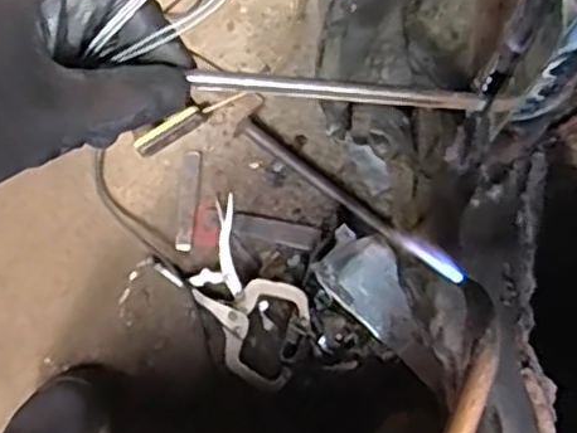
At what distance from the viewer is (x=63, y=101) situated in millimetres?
320

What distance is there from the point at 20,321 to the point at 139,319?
0.594 ft

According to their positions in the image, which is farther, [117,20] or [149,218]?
[149,218]

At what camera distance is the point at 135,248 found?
4.008 feet

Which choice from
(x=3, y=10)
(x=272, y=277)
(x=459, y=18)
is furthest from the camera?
(x=272, y=277)

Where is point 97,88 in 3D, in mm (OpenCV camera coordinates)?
(-78, -52, 328)

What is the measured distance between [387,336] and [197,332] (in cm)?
27.7

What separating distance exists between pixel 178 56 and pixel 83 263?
0.91m

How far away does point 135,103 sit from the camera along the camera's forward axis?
1.107 ft

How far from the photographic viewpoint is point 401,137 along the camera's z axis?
64.9 centimetres

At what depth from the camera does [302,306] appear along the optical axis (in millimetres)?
1145

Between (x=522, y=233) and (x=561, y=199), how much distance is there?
0.50 metres

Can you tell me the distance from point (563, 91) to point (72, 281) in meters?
0.97

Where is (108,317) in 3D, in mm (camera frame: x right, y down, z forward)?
(-269, 151, 1213)

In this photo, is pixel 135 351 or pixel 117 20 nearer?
pixel 117 20

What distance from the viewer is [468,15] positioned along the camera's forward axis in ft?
1.31

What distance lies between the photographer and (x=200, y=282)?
3.902 feet

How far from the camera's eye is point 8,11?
1.056 feet

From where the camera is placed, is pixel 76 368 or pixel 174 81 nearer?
pixel 174 81

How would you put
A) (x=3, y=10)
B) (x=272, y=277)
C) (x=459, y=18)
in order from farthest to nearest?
1. (x=272, y=277)
2. (x=459, y=18)
3. (x=3, y=10)

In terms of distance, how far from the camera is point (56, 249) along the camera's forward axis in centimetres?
122.7

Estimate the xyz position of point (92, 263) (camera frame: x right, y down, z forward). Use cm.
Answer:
(-29.7, 7.1, 122.2)

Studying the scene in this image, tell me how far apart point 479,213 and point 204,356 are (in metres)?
0.84
